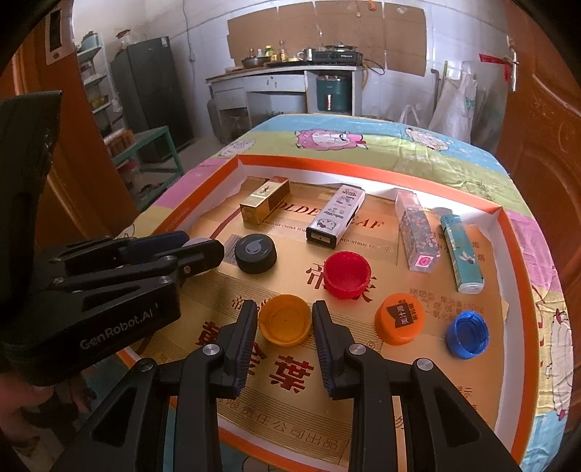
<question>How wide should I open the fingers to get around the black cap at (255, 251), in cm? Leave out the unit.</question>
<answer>2.8</answer>
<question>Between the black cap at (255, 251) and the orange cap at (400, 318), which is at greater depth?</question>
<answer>black cap</answer>
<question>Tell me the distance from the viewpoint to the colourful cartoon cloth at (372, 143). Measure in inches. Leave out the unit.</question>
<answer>12.2</answer>
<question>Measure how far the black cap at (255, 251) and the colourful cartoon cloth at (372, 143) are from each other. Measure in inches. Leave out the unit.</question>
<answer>11.0</answer>
